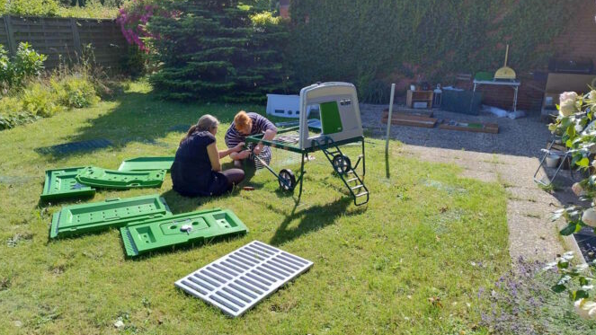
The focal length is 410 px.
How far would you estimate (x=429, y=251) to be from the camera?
13.0ft

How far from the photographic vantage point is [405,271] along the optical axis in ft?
11.8

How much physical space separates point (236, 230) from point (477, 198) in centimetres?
304

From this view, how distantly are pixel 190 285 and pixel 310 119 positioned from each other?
16.9ft

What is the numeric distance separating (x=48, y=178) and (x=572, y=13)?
38.5 ft

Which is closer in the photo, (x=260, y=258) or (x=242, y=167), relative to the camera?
(x=260, y=258)

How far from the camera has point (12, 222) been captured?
437cm

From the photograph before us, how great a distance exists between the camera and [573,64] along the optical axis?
388 inches

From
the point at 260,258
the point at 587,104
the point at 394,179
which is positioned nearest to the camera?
the point at 587,104

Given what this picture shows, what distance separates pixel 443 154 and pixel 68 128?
7410 millimetres

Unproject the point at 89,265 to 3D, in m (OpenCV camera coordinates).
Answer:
(-1.86, 0.87, 3.63)

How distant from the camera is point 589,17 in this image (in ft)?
32.8

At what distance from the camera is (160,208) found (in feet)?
15.3

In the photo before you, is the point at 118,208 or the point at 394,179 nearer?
the point at 118,208

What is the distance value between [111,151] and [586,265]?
684 cm

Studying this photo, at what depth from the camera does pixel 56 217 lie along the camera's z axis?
4.37 metres

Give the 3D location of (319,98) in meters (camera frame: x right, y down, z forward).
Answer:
(0.26, -0.84, 4.98)

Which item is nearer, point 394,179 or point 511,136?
point 394,179

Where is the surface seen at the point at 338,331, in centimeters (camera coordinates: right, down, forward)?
(28, 116, 289)

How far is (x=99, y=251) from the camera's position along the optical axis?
3857 millimetres

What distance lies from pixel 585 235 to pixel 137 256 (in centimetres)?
429

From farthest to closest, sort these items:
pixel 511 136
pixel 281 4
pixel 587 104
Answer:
pixel 281 4, pixel 511 136, pixel 587 104

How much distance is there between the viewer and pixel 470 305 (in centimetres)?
315
